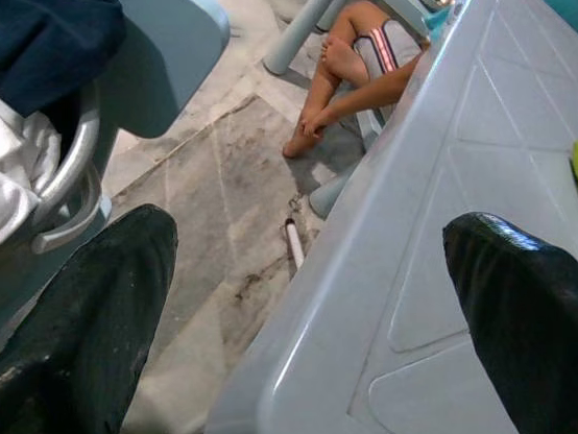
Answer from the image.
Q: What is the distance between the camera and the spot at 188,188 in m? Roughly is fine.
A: 1.06
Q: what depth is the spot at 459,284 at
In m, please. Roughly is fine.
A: 0.10
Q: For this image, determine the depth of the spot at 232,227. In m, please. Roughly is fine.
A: 1.07
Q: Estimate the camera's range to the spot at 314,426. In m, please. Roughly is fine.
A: 0.14
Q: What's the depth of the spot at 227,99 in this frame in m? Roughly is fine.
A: 1.26
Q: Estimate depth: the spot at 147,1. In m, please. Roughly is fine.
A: 0.39
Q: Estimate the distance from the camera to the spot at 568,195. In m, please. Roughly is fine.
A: 0.34
